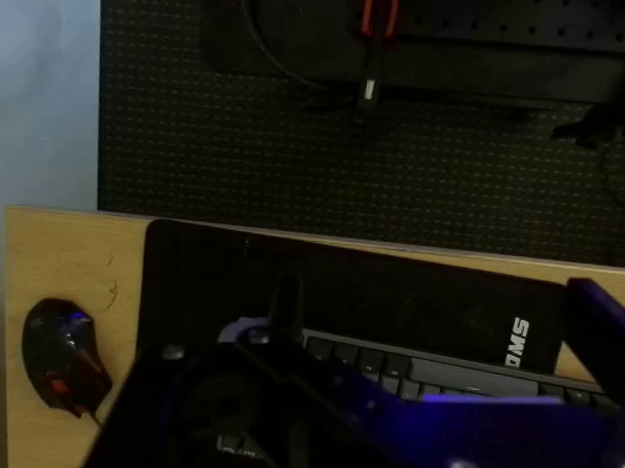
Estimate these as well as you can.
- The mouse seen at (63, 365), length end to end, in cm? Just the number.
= 12.0
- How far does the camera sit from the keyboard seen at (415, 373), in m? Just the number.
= 0.433
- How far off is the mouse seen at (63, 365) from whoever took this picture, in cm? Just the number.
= 44.3
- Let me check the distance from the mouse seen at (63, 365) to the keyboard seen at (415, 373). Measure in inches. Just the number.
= 12.7
